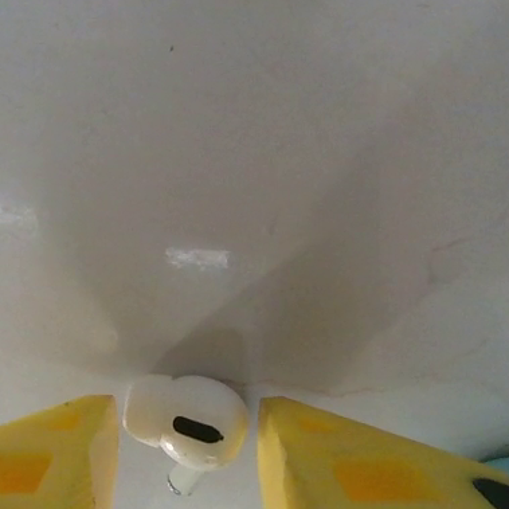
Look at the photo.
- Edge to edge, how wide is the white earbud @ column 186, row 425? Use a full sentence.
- To fit around the white earbud @ column 186, row 425, the fingers should spread 0.017 metres.
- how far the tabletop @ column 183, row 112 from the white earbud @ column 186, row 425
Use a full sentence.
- The straight-line distance between the tabletop @ column 183, row 112 and the white earbud @ column 186, row 425 is 0.053 metres.
